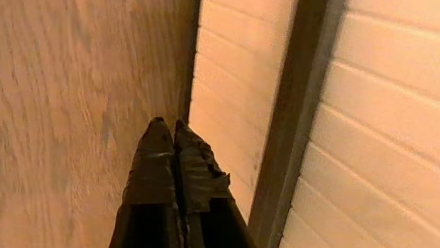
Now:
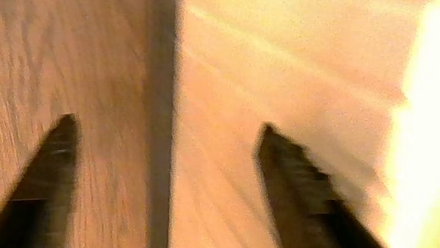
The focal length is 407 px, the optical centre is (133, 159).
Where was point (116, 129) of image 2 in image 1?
[71, 164]
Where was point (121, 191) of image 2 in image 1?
[77, 230]
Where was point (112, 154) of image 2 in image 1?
[67, 191]
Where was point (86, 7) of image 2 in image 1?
[37, 32]
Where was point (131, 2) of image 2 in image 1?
[89, 28]
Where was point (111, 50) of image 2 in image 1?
[65, 80]
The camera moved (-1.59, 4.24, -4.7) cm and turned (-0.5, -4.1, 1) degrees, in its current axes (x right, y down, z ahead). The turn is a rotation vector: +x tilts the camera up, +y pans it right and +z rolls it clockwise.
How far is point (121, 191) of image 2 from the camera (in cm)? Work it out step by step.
In image 1: (77, 230)
Lens distortion: small
Without the rotation = (77, 230) rotated by (0.5, 4.1, -1) degrees = (108, 227)
Disparity in y = 227 - 191 = 36 px
Pixels from centre = 227 - 159 = 68 px
Depth = (focal length * move down - pixels from centre * move ahead) / disparity = (407 * 4.24 - 68 * (-4.7)) / 36 = (1725.68 - (-319.6)) / 36 = 2045.28 / 36 = 56.8 cm
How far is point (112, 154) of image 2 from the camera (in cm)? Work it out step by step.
In image 1: (67, 191)
Lens distortion: small
Without the rotation = (67, 191) rotated by (0.5, 4.1, -1) degrees = (97, 188)
Disparity in y = 188 - 154 = 34 px
Pixels from centre = 188 - 159 = 29 px
Depth = (focal length * move down - pixels from centre * move ahead) / disparity = (407 * 4.24 - 29 * (-4.7)) / 34 = (1725.68 - (-136.3)) / 34 = 1861.98 / 34 = 54.8 cm
